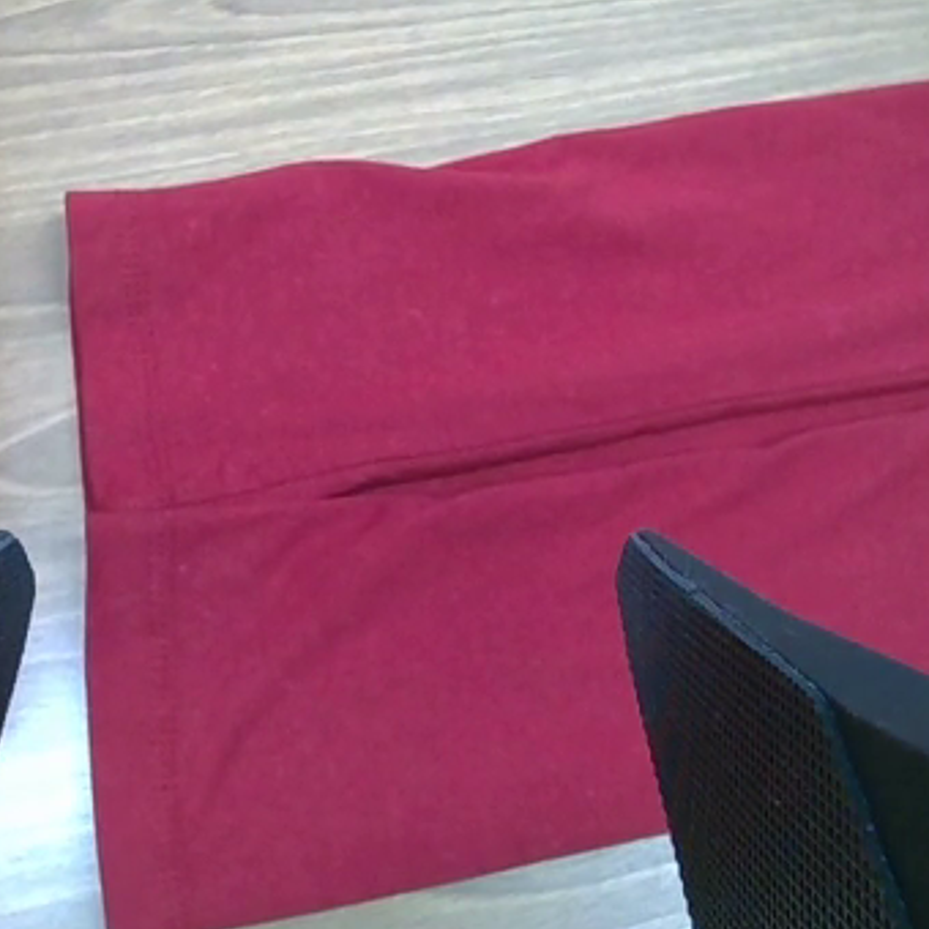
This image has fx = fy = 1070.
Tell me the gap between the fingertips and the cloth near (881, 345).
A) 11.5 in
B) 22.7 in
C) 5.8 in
A

